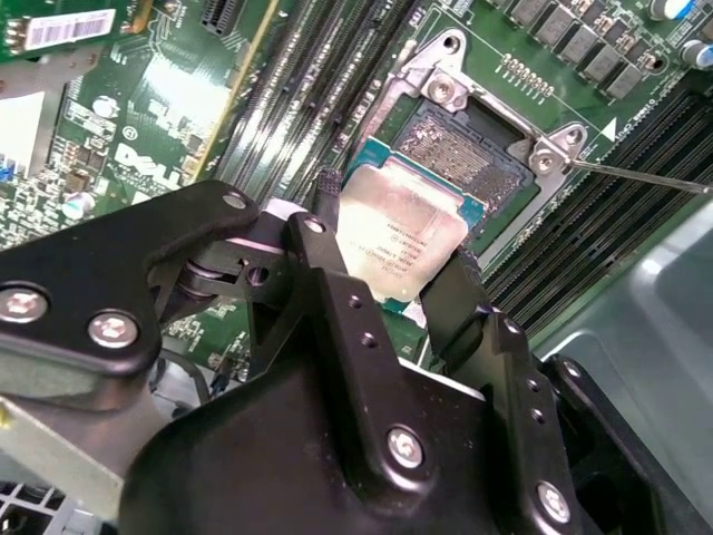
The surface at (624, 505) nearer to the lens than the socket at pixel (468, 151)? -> Yes.
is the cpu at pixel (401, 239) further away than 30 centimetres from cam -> No.
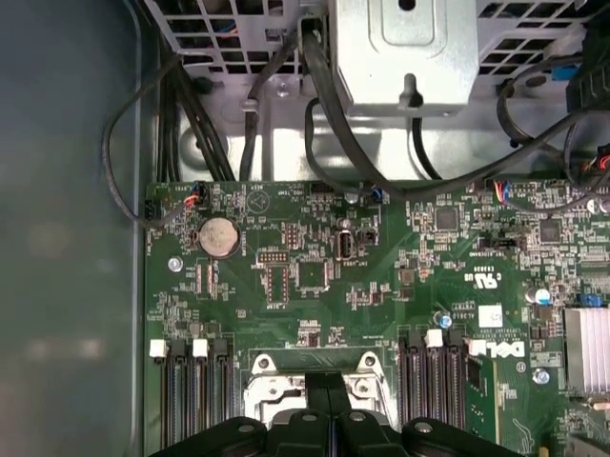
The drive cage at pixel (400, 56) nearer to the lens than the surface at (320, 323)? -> Yes.
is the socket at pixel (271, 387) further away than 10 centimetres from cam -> Yes.
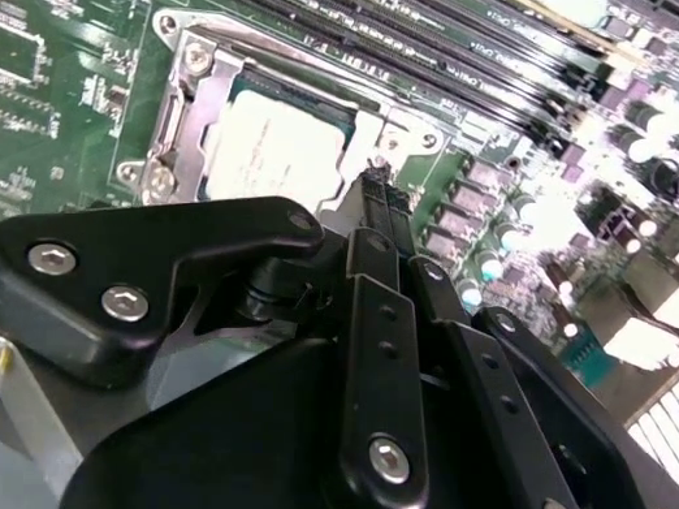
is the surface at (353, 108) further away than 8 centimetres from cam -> Yes.
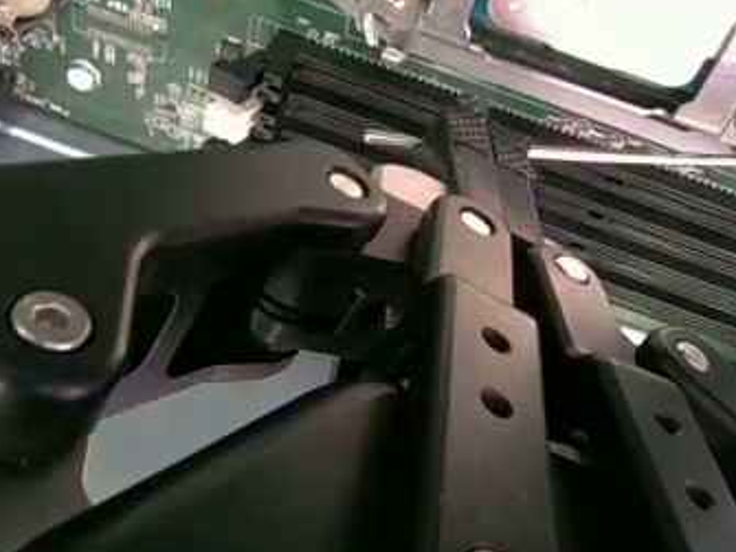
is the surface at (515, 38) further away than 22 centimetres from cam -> No.
